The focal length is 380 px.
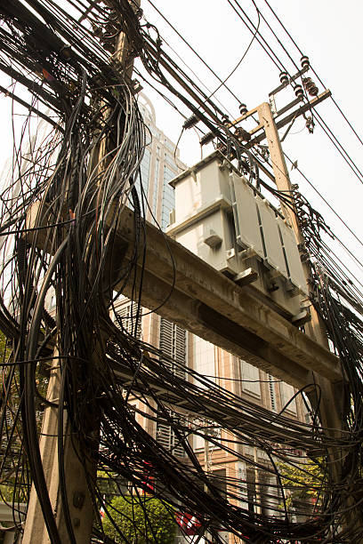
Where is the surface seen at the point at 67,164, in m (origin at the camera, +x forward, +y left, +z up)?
(2.17, 0.65, 0.61)

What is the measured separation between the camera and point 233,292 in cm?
293

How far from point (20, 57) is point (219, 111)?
2.33 m

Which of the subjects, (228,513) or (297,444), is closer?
(228,513)

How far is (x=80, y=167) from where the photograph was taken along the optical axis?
2.12 meters

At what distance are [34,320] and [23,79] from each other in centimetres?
201

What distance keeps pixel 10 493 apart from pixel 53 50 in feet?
22.7

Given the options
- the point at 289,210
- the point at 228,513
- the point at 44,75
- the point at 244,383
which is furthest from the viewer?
the point at 244,383

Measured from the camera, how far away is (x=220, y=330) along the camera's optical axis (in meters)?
3.00

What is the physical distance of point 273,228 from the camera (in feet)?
12.4

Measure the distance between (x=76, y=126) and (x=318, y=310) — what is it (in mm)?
2899

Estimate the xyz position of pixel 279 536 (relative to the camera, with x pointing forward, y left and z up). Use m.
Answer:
(2.38, -0.61, -1.64)

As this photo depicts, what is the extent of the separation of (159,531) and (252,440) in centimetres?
624

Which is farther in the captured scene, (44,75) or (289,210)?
(289,210)

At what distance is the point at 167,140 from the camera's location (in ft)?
64.4

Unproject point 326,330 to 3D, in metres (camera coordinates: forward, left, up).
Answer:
(3.90, -1.48, -0.59)

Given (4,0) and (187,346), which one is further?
(187,346)

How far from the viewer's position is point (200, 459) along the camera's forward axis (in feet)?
42.5

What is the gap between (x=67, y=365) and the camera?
60.7 inches

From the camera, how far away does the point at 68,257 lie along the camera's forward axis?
68.1 inches

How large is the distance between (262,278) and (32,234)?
2.01 m

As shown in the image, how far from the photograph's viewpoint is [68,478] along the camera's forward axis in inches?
64.0

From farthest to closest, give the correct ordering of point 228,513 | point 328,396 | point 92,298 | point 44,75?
point 328,396
point 44,75
point 228,513
point 92,298
